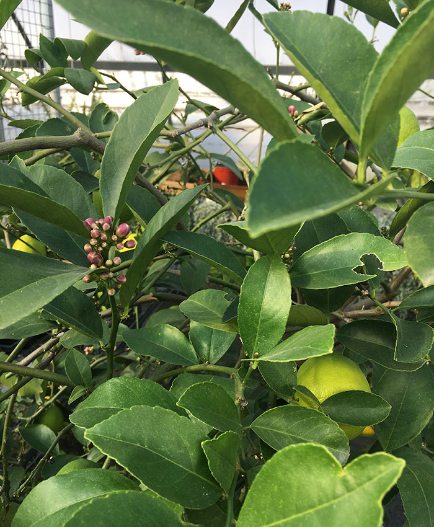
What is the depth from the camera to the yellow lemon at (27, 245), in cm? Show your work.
Opposite edges: (12, 244), (46, 251)
Real span across the view ≈ 4.8 cm
Apparent span = √((46 - 12)² + (251 - 244)²) = 35 px
Focal length ≈ 450 px
Distance from the camera = focal length · real span / apparent span = 450 · 4.8 / 35 = 61.7 cm
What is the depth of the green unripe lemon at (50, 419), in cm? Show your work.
Opposite edges: (40, 413), (63, 427)
Real span across the view ≈ 3.2 cm
Apparent span = √((63 - 40)² + (427 - 413)²) = 27 px
Distance from the camera = focal length · real span / apparent span = 450 · 3.2 / 27 = 53.3 cm
